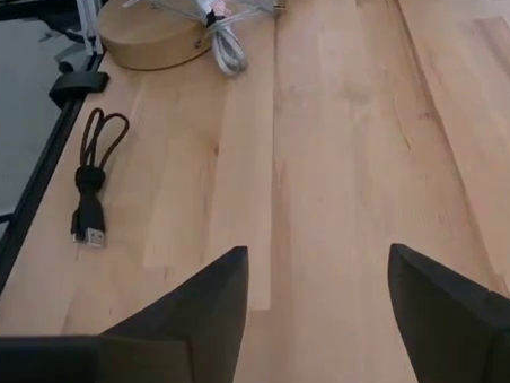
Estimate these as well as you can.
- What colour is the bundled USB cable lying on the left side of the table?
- Black
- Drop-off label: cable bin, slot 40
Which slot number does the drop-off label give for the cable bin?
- Slot 40
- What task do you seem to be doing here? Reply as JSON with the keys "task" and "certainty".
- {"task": "possibly picking up or tidying cables on a wooden table", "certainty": "low"}
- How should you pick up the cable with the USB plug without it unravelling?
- Grip it gently around its tied middle
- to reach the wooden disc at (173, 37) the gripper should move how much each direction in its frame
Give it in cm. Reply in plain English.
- Should be 12.2 cm left, 7.7 cm up and 29.7 cm forward.
